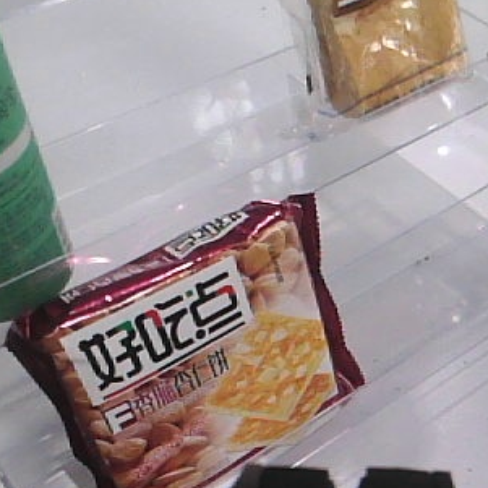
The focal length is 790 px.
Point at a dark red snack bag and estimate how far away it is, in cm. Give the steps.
Pixel: (182, 363)
Endpoints: (66, 430), (324, 287)
Size in pixels = sqrt((324 - 66)^2 + (430 - 287)^2) = 295 px
Physical size: about 13.5 cm
Distance from the camera = focal length * physical size / size in pixels = 790 * 13.5 / 295 = 36.2 cm
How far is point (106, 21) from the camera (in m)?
0.71
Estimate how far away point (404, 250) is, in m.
0.53
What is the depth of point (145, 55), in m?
0.68
